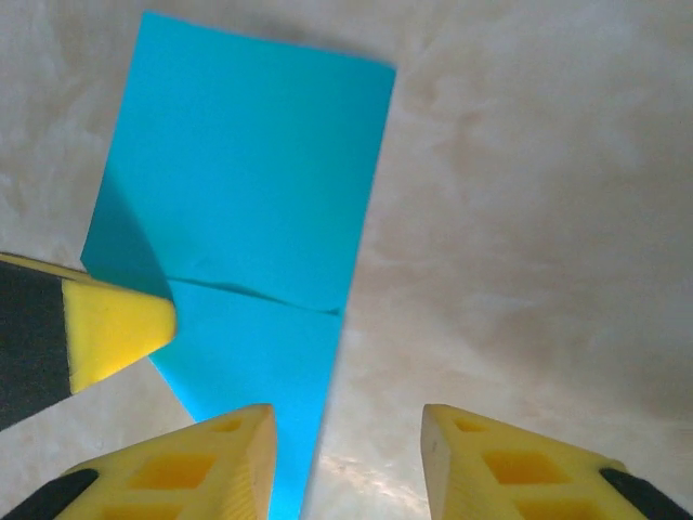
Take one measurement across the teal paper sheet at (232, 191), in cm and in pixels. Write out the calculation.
Actual span ~ 15.1 cm
Opposite edges: (186, 407), (265, 41)
Apparent span = sqrt((265 - 186)**2 + (407 - 41)**2) = 374 px
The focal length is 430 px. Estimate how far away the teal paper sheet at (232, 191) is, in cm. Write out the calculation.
Distance from the camera = focal length * actual span / apparent span = 430 * 15.1 / 374 = 17.4 cm
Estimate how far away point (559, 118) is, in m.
0.138
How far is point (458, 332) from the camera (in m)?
0.148
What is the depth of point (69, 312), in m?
0.129
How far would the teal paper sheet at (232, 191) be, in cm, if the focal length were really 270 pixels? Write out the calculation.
Distance from the camera = focal length * actual span / apparent span = 270 * 15.1 / 374 = 10.9 cm
